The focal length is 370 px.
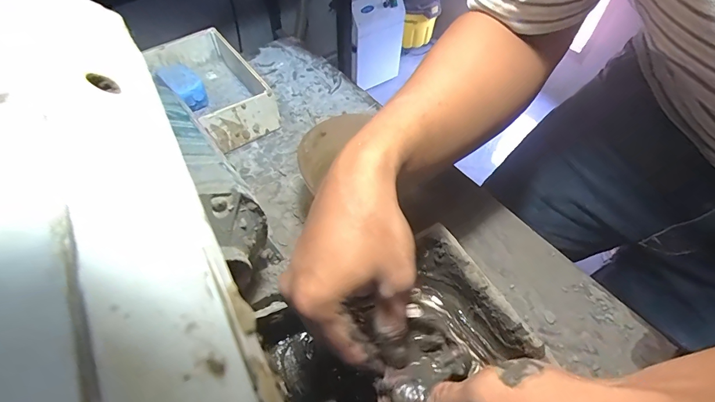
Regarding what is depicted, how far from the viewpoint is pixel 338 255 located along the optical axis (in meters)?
0.217

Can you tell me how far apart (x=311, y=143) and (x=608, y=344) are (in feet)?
1.209

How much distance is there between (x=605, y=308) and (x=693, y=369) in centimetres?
18.6

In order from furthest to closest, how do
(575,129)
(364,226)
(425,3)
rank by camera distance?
1. (425,3)
2. (575,129)
3. (364,226)

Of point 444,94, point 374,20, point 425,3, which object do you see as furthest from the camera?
point 425,3

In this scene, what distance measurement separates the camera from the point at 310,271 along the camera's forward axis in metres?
0.218

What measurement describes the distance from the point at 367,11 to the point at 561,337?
1351mm

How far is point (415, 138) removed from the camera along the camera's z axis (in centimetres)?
26.5

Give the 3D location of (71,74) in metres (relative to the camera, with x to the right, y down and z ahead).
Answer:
(-0.088, -0.039, 0.114)

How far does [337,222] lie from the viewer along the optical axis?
22.5cm

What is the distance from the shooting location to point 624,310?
381 millimetres

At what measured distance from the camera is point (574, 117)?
1.518ft

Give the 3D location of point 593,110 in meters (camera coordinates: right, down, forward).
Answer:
(0.290, -0.112, 0.453)

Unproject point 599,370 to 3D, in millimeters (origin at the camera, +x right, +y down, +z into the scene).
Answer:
(232, 163, 353)

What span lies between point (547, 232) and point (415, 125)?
1.141ft

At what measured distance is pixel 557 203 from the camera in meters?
0.483

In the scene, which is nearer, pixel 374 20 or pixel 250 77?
pixel 250 77

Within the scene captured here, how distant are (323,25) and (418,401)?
147.7cm

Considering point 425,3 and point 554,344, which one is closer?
point 554,344

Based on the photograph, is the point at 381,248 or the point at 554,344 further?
the point at 554,344

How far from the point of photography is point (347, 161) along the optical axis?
244 mm

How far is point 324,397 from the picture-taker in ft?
1.112

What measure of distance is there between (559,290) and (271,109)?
0.414 m
